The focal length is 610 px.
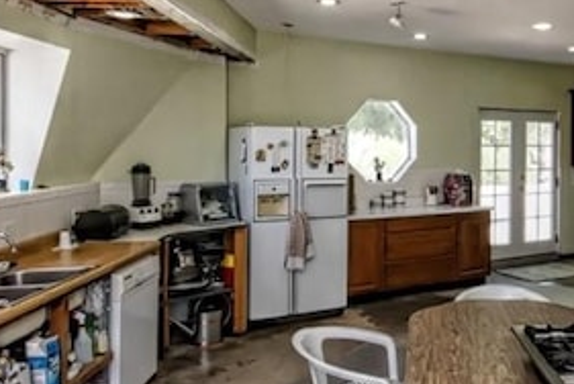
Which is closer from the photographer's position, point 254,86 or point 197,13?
point 197,13

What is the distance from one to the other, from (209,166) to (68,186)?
120 cm

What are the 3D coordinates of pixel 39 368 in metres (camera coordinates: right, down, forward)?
(-0.98, 0.72, 2.85)

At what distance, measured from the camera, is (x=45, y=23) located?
148 inches

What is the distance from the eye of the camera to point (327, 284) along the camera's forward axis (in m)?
5.36

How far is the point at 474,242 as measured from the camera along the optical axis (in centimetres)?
619

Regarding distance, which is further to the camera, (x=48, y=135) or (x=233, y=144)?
(x=233, y=144)

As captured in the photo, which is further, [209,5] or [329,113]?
[329,113]

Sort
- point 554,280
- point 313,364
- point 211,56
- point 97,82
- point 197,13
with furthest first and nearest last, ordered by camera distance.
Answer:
1. point 554,280
2. point 211,56
3. point 97,82
4. point 197,13
5. point 313,364

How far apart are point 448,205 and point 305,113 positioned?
1.85 metres

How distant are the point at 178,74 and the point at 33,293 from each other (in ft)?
8.90

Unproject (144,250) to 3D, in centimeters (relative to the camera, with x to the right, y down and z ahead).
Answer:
(-81, 34, 393)

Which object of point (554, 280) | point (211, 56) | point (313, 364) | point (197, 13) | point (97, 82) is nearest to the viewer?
point (313, 364)

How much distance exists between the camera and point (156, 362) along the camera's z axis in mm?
4171

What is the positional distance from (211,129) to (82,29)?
155 cm

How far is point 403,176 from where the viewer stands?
21.1 ft

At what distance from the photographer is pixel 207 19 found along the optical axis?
3.92 metres

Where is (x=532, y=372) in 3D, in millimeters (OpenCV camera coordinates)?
(836, 620, 2000)

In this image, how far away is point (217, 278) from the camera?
5.01m

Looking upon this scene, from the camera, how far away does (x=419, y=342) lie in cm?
239

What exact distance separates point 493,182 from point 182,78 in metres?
3.75

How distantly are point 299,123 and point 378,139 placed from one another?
1018 mm

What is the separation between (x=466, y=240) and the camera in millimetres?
6130
